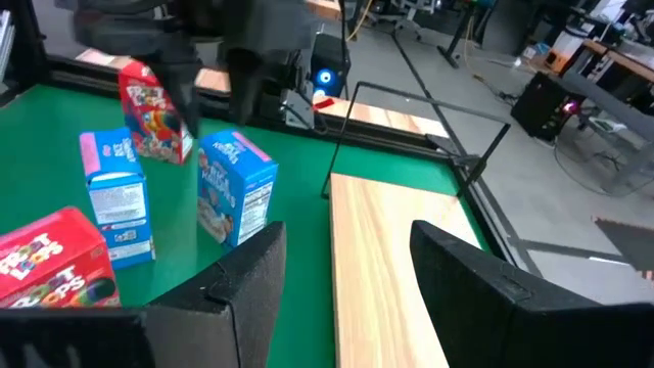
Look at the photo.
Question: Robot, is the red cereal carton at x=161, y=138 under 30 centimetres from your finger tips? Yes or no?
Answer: no

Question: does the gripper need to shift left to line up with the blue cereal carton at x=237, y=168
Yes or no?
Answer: yes

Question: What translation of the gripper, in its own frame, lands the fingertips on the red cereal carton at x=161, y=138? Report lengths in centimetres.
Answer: Go 22.5 centimetres left, 4.3 centimetres down and 33.1 centimetres forward.

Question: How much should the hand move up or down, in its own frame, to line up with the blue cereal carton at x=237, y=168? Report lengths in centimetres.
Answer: Shift 3.9 centimetres down.

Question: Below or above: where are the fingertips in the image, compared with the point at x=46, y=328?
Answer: In the image, the fingertips are above the point at x=46, y=328.

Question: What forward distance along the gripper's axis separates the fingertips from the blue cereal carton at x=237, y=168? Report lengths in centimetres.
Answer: Roughly 19.4 centimetres ahead of the tips.

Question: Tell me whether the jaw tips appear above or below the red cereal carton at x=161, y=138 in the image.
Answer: The jaw tips appear below the red cereal carton at x=161, y=138 in the image.

